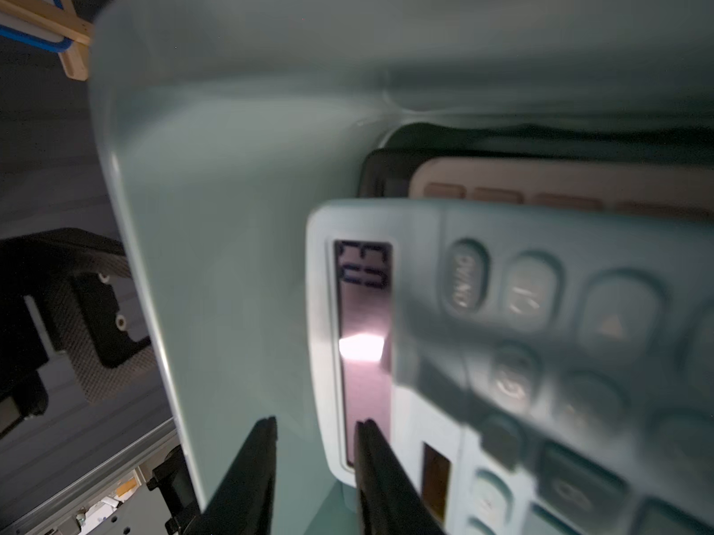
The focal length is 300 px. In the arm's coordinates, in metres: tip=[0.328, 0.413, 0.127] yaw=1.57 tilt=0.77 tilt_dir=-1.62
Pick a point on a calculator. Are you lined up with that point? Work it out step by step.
Calculator: at (541, 342)
Spot straight below the gripper: (362, 392)
Gap right in the picture: about 0.043 m
Gap up in the picture: about 0.041 m
Picture right, in the arm's axes = (cos(yaw), sin(yaw)) = (cos(1.57), sin(1.57)) = (0.001, 1.000)
Picture up, in the arm's axes = (-sin(yaw), cos(yaw)) = (-1.000, 0.001)
Move = gap right * picture right + gap up * picture up = 0.043 * (0.001, 1.000) + 0.041 * (-1.000, 0.001) = (-0.041, 0.043) m
Goal = tip + move = (0.328, 0.413) + (-0.041, 0.043) = (0.287, 0.456) m
Length of the move = sqrt((-0.041)^2 + 0.043^2) = 0.059 m
Lined up (within 0.02 m)? 0.059 >= 0.02, so no
